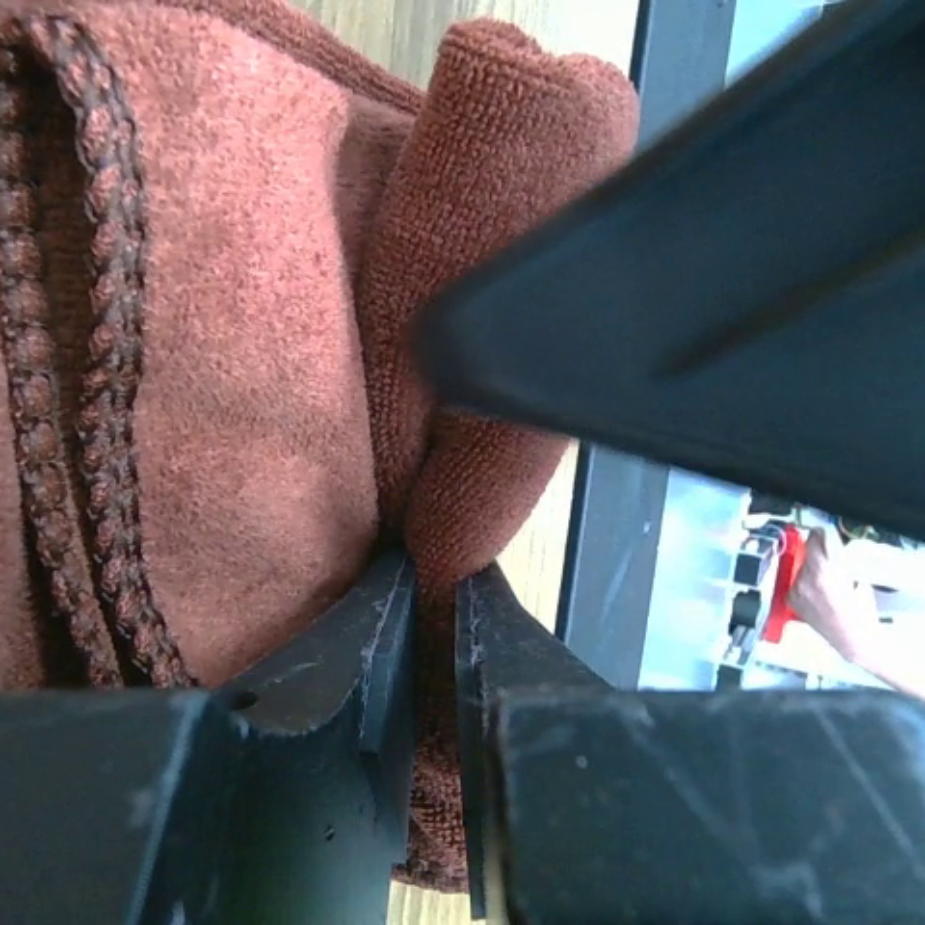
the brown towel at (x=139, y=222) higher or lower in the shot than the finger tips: Higher.
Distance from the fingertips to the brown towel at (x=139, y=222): 0.088 m.
